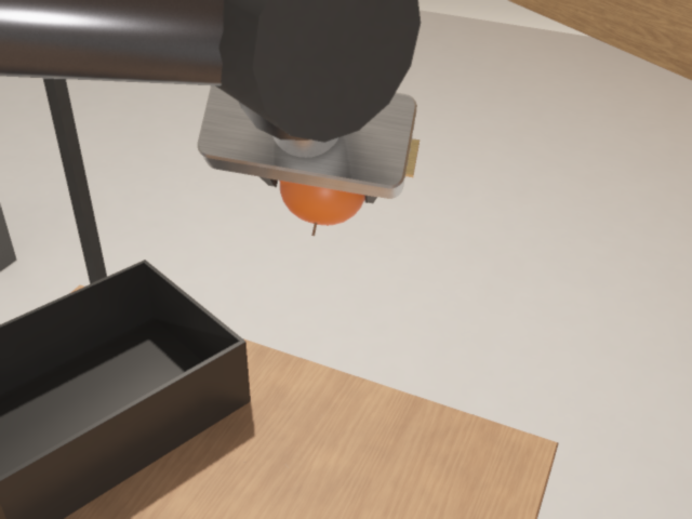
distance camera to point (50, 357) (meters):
0.810
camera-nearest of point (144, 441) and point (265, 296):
point (144, 441)
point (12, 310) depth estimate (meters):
2.340
